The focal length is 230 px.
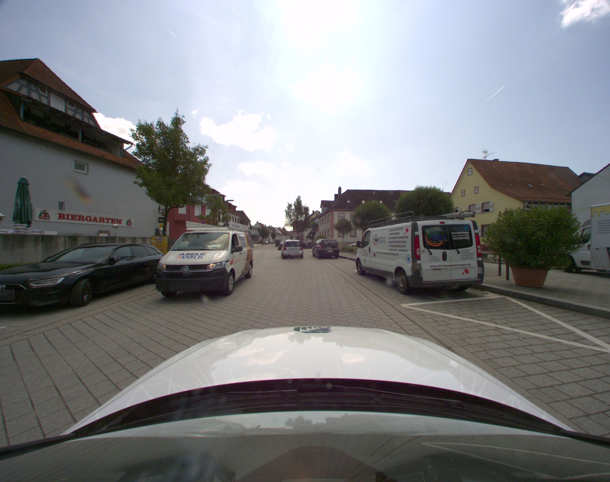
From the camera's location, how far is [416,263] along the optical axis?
5.55m

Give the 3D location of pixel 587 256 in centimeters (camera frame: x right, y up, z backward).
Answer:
(1138, -69, -933)

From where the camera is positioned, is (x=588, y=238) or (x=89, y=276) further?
(x=588, y=238)

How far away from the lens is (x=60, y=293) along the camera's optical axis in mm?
4973

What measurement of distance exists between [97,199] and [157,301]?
17.0m

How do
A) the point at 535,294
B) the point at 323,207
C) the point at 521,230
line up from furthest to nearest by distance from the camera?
the point at 323,207, the point at 521,230, the point at 535,294

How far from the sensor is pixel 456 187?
33.7m

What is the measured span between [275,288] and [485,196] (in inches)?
1306

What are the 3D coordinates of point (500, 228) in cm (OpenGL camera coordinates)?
(539, 30, -644)

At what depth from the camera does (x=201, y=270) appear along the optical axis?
627 centimetres

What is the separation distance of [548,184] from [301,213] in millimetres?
35760

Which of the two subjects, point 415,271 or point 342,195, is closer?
point 415,271

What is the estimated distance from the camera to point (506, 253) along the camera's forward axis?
6.41m

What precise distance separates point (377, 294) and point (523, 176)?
37594 mm

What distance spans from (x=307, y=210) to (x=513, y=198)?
30068 millimetres

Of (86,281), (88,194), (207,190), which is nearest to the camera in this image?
(86,281)

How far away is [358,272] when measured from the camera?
969cm

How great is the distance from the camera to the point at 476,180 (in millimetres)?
30693

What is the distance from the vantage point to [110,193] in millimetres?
18028

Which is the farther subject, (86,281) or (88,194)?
(88,194)

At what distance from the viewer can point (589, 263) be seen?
8.99 m

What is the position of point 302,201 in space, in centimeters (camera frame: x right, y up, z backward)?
(-145, 749, -4572)

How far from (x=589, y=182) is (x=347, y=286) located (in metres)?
28.5
